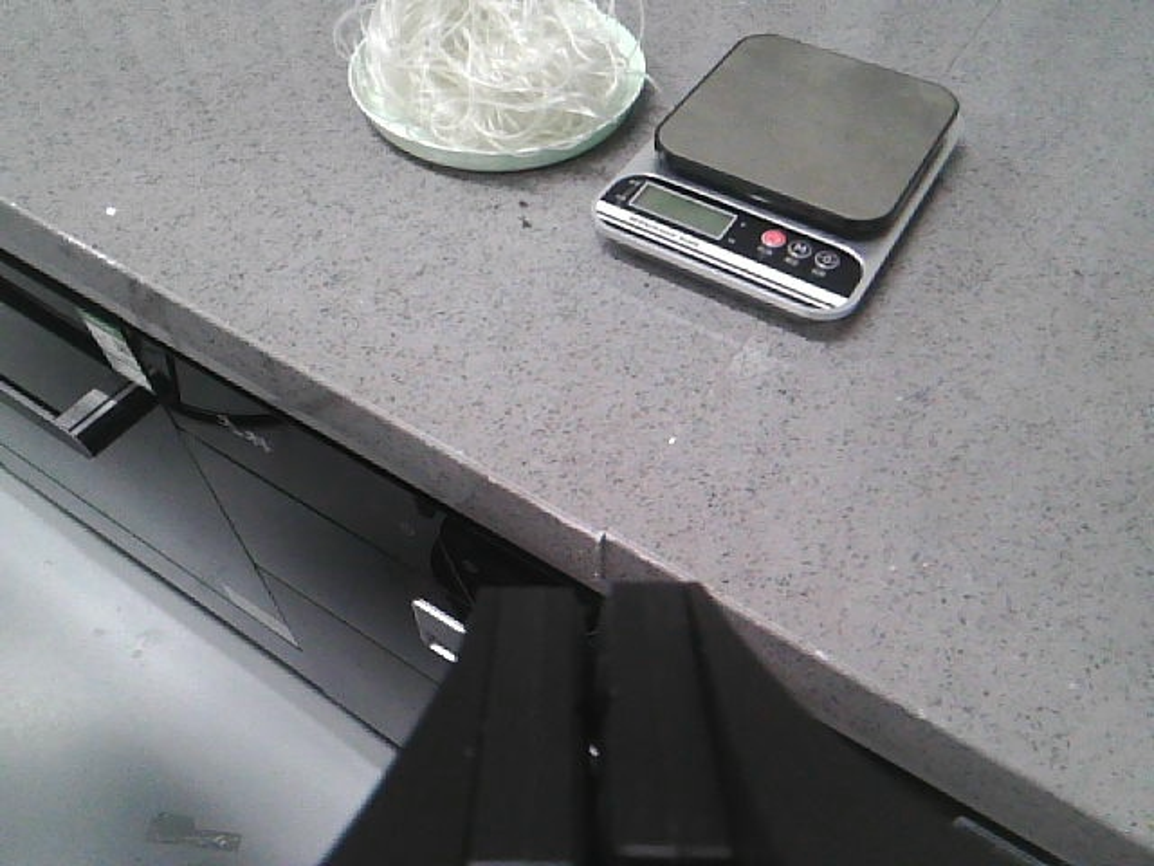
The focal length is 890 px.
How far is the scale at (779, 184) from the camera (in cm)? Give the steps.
Real size ~ 14.2 cm
Edge pixels: (667, 116), (909, 220)
Size in pixels = sqrt((909 - 667)**2 + (220 - 116)**2) = 263 px
Distance = focal length * real size / size in pixels = 890 * 14.2 / 263 = 48.1 cm
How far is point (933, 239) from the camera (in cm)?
48.9
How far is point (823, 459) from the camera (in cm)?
39.7
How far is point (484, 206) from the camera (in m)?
0.504
